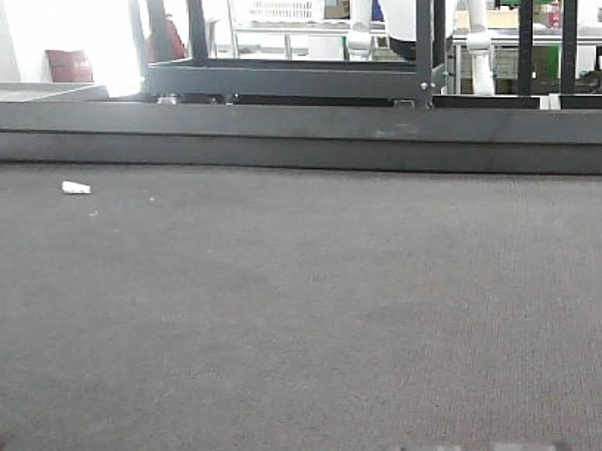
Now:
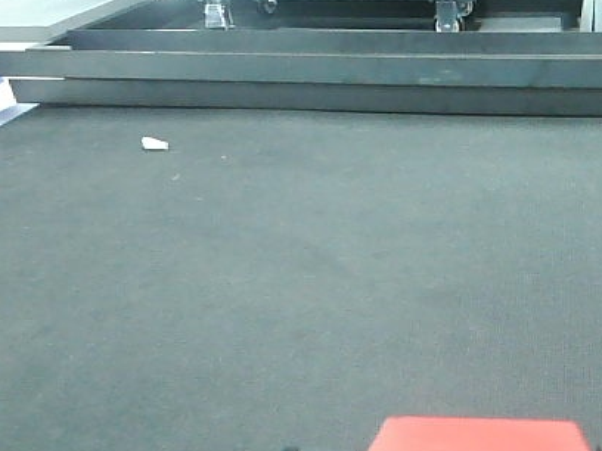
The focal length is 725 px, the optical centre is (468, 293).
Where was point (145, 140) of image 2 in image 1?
[65, 185]
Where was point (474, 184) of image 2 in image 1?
[431, 223]
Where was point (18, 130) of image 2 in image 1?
out of view
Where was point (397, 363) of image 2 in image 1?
[334, 374]
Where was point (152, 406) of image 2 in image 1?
[4, 418]
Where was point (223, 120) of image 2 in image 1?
[158, 172]
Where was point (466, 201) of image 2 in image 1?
[423, 235]
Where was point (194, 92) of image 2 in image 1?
[128, 145]
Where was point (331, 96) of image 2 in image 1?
[278, 151]
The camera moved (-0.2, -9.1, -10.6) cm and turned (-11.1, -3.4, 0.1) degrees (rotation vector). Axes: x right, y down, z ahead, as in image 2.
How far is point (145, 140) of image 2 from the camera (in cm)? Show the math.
Match in image 1: (65, 185)
Lens distortion: small
Corrected for the turn = (65, 185) rotated by (11.1, 3.4, -0.1) degrees = (102, 42)
Shift in y = 42 − 140 = -98 px
Pixels from centre = 42 − 293 = -251 px
Depth = (focal length × move down − pixels from centre × move ahead) / shift = (725 × (-9.1) − (-251) × (-10.6)) / (-98) = (-6597.5 − 2660.6) / (-98) = -9258.1 / (-98) = 94.5 cm
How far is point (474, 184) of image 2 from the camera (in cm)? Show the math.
Match in image 1: (431, 223)
Lens distortion: small
Corrected for the turn = (431, 223) rotated by (11.1, 3.4, -0.1) degrees = (473, 77)
Shift in y = 77 − 184 = -107 px
Pixels from centre = 77 − 293 = -216 px
Depth = (focal length × move down − pixels from centre × move ahead) / shift = (725 × (-9.1) − (-216) × (-10.6)) / (-107) = (-6597.5 − 2289.6) / (-107) = -8887.1 / (-107) = 83.1 cm
